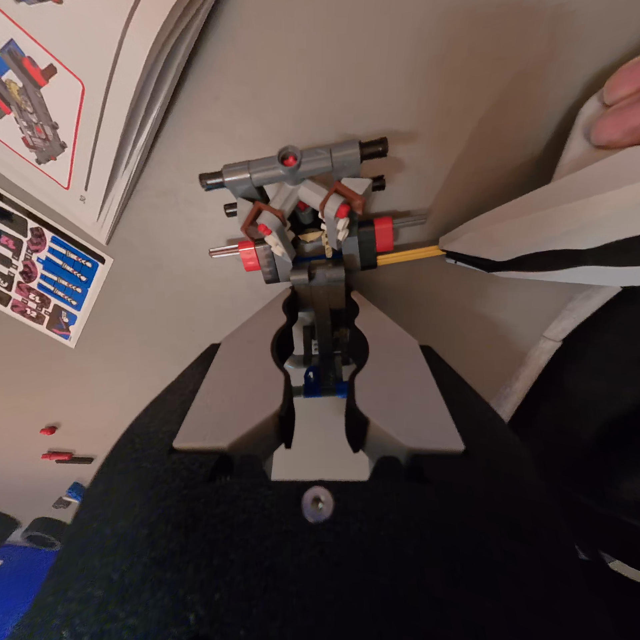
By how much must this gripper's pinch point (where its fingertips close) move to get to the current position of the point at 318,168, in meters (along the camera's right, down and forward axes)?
(-0.001, -0.039, -0.058)

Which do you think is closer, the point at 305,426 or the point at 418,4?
the point at 418,4

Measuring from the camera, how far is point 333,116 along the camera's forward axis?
11.5cm

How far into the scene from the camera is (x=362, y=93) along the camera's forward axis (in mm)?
110

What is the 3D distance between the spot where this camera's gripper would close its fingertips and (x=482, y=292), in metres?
0.091

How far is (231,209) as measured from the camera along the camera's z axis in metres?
0.116

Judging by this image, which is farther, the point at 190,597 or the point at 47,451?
the point at 47,451

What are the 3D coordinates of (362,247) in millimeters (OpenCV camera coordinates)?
(20, -34, 124)

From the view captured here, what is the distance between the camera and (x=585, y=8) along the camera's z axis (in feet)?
0.316

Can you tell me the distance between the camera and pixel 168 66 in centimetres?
10.2

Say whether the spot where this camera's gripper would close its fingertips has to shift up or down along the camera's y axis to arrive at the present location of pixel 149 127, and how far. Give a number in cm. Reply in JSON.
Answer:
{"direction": "up", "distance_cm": 6.7}

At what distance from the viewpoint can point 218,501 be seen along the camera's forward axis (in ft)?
0.165

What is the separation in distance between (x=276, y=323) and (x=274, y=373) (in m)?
0.027

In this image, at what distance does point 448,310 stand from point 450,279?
0.063ft

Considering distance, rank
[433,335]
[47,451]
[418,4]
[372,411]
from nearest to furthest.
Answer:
[372,411]
[418,4]
[433,335]
[47,451]

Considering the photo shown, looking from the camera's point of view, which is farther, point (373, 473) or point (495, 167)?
point (495, 167)

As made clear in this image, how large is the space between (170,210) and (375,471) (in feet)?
0.481

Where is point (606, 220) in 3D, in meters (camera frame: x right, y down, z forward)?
(0.083, -0.029, 0.078)

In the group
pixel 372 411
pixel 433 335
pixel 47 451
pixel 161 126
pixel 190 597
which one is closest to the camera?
pixel 190 597

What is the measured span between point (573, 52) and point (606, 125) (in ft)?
0.152

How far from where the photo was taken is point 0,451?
0.238 meters

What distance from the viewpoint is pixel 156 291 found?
0.158m

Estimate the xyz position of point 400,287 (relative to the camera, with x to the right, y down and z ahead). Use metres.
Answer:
(0.045, -0.018, 0.151)

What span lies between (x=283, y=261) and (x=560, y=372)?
22.9 centimetres

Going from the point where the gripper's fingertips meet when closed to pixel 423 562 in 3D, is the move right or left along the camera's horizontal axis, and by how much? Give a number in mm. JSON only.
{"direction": "right", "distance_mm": 17}

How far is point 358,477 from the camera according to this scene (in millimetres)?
240
